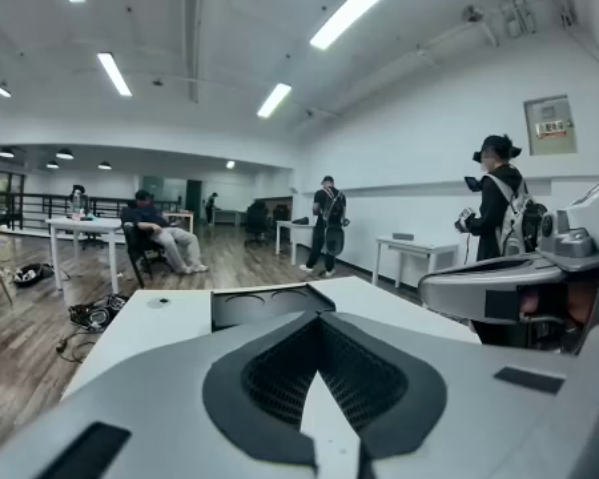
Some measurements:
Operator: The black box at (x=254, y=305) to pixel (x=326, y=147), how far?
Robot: Estimated: 4.041m.
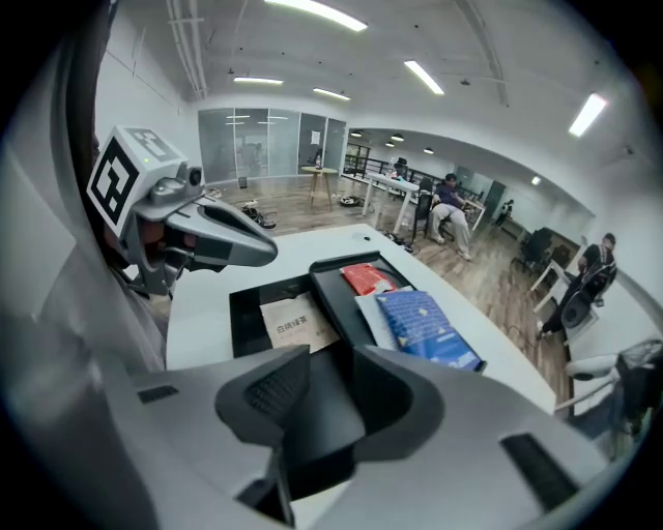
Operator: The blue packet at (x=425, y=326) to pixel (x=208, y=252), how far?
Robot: Estimated: 0.229m.
